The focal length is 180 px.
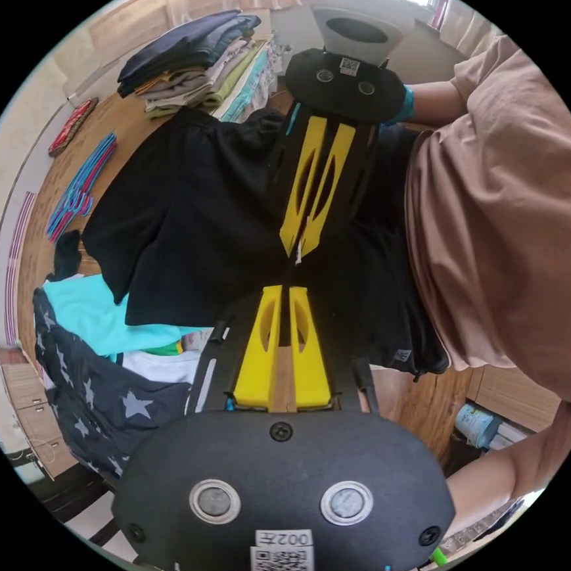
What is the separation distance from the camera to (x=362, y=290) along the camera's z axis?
248mm

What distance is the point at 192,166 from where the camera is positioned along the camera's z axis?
0.341 metres

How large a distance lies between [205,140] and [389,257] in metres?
0.485

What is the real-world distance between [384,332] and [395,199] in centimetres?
21.6

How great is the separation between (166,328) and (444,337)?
46.1cm

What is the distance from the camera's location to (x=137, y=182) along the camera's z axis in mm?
361

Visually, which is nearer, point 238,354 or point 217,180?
point 238,354

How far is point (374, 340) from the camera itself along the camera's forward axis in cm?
24.0

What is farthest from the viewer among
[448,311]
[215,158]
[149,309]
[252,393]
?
[215,158]

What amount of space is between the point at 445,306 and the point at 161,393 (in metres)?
0.507

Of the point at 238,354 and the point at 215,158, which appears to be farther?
the point at 215,158

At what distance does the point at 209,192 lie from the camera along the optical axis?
32.7 centimetres

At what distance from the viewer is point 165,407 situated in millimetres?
296

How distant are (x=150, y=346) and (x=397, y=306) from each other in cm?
41.1

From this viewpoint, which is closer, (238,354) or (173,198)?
(238,354)

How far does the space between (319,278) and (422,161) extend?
24.9cm

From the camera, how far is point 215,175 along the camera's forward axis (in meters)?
0.333

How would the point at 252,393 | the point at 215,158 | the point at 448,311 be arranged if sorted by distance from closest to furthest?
the point at 252,393
the point at 448,311
the point at 215,158

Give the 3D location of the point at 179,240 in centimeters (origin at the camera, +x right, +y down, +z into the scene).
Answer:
(-20.5, -8.6, 32.0)

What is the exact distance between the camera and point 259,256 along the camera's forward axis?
0.295 m

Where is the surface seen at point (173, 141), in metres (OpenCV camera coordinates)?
(-0.305, -0.387, 0.355)

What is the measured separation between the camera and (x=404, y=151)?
0.767 ft

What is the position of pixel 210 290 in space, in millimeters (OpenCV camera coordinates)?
(-130, 8, 306)
